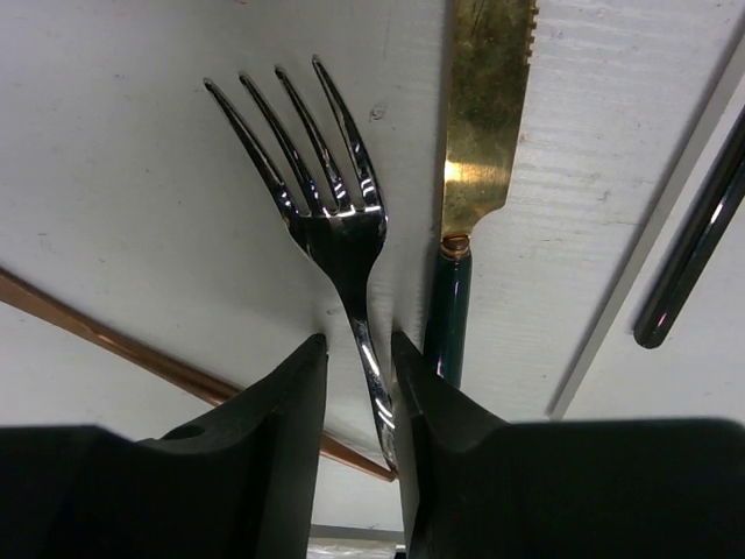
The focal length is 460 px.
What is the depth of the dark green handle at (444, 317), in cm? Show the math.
Actual span ≈ 1.1 cm
Edges: (429, 316), (466, 320)
Span in the image = √((466 - 429)² + (320 - 316)²) = 37 px
Distance from the camera = focal length × actual span / span in the image = 460 × 1.1 / 37 = 13.7 cm
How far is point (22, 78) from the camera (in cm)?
9.7
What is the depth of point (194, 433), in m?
0.071
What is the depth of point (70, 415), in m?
0.193
